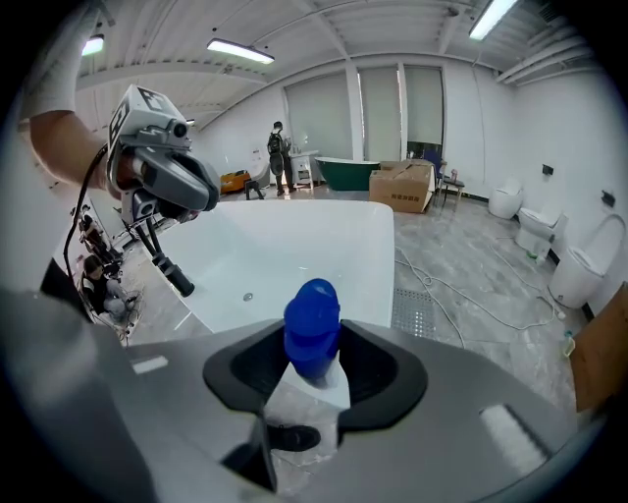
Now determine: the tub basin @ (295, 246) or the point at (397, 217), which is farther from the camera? The point at (397, 217), I'd say.
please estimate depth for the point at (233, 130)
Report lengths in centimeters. Approximately 354 centimeters.
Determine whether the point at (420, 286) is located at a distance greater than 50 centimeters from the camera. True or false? true
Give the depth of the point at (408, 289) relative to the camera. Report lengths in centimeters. Roughly 89 centimeters.
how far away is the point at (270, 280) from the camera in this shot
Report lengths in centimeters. 98 centimeters or so.
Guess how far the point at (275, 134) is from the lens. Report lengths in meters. I'd say 2.69 meters.
